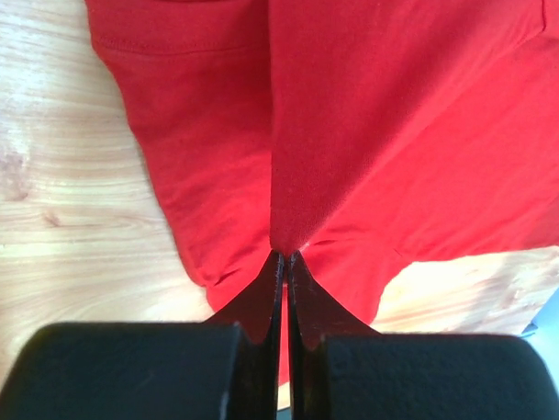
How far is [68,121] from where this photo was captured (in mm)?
164

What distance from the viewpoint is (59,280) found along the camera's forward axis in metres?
0.20

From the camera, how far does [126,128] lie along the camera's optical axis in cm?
17.7

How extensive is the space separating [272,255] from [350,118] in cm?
10.9

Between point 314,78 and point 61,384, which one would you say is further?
point 314,78

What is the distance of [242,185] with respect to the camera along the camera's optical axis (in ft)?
0.72

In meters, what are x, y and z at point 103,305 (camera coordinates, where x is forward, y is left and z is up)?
(0.227, 0.111, -0.060)

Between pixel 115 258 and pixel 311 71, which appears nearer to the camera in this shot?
pixel 311 71

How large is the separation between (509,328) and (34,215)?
2.422ft

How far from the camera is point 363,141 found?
0.21 meters

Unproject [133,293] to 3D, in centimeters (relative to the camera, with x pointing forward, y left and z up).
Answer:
(23.2, 9.4, -5.4)

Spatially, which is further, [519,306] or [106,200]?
[519,306]

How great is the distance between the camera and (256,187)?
22.6 centimetres

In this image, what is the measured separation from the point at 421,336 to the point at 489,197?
1.248 ft

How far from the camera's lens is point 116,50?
0.15 meters

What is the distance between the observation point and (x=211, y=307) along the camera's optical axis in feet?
0.88

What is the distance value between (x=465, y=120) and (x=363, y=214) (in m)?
0.11

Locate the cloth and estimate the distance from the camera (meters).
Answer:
[355,123], 0.208 meters
